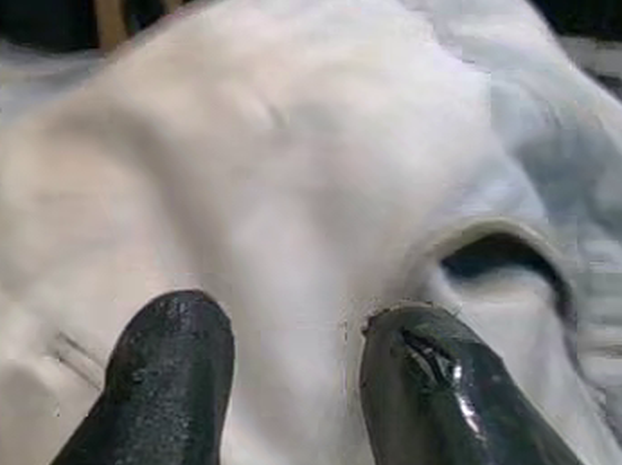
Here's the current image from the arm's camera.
the spot at pixel (232, 263) camera depth (centimeters):
24.6
the spot at pixel (121, 157)–the spot at pixel (22, 137) distance (centimeters):
7.4
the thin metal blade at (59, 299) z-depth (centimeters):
Not found
white fabric in frame:
Yes
